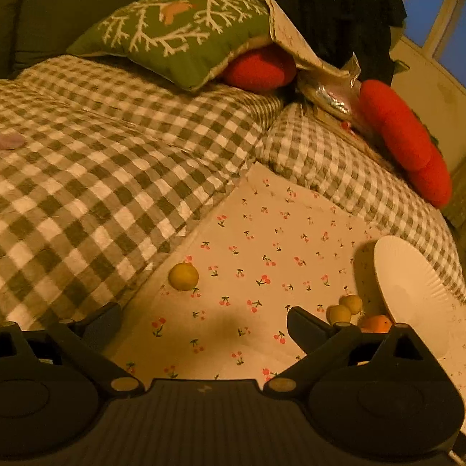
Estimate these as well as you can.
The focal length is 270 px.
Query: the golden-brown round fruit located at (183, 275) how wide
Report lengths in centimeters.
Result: 3
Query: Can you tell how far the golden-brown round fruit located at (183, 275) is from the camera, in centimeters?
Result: 24
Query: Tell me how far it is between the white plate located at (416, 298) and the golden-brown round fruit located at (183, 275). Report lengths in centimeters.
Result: 37
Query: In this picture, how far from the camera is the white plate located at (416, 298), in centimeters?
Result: 32
